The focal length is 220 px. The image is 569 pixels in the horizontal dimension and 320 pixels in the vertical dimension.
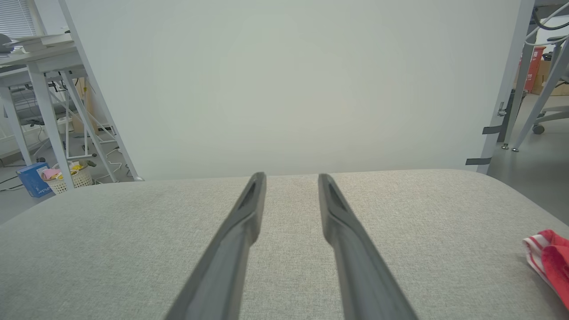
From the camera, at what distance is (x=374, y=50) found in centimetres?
53.0

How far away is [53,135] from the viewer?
1017 mm

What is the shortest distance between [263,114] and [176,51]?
307 millimetres

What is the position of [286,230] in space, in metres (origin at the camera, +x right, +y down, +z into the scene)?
(0.004, 0.103, 0.315)

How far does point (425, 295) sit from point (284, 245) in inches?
6.44

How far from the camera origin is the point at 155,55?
2.068ft

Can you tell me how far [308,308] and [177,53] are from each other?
0.693m

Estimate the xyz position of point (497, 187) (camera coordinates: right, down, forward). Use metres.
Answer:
(0.391, 0.050, 0.383)

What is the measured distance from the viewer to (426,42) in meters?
0.502

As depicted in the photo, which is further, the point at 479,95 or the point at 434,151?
the point at 434,151

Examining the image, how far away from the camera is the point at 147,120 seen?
735 millimetres

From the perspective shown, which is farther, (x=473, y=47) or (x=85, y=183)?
(x=85, y=183)

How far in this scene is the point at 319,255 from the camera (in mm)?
271

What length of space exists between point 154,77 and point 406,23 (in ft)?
2.320

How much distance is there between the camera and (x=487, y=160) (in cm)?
59.5

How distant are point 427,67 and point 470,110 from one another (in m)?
0.168

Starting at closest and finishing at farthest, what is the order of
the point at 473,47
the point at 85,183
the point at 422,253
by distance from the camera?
the point at 422,253 → the point at 473,47 → the point at 85,183

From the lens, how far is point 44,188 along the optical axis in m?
1.365

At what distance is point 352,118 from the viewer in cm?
61.2

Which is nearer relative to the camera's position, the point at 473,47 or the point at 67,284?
the point at 67,284

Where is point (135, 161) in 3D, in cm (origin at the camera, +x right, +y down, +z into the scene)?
(-57.1, 0.4, 82.8)

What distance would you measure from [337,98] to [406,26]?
223 mm

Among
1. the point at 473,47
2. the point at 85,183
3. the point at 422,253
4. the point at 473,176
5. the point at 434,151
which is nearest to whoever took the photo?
the point at 422,253
